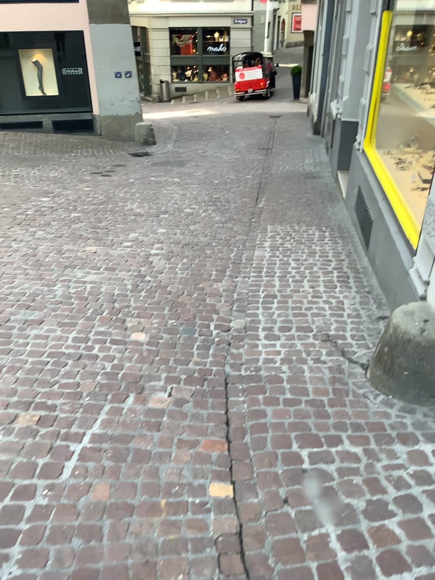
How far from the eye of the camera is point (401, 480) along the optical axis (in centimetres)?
192

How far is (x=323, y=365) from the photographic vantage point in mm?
2758

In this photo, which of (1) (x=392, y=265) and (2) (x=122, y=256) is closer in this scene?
(1) (x=392, y=265)

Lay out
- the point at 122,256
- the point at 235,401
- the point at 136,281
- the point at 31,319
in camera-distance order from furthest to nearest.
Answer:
1. the point at 122,256
2. the point at 136,281
3. the point at 31,319
4. the point at 235,401

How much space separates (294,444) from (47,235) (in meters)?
3.64

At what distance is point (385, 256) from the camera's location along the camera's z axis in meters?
3.54

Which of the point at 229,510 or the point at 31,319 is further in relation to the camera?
the point at 31,319

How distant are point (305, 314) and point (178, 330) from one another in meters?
0.89

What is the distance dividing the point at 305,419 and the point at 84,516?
3.55 feet

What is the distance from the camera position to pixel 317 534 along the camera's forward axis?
67.4 inches

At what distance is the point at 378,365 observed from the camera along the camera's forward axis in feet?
8.30

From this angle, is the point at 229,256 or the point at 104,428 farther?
the point at 229,256

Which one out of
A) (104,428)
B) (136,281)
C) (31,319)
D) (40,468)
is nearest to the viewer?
(40,468)

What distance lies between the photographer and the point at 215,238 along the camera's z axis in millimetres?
4934

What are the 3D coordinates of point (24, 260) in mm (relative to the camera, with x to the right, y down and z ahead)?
(-1690, -204, 4258)

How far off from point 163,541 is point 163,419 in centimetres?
68

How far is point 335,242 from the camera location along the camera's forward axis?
474cm

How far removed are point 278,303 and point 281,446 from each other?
1520 mm

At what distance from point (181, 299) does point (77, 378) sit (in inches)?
46.8

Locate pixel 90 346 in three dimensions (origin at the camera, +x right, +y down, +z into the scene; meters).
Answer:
(-0.76, 0.38, 2.93)

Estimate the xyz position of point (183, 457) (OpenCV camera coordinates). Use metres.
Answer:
(-0.14, 0.75, 2.08)

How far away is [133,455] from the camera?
2.08 meters

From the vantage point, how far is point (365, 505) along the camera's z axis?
1.82 meters
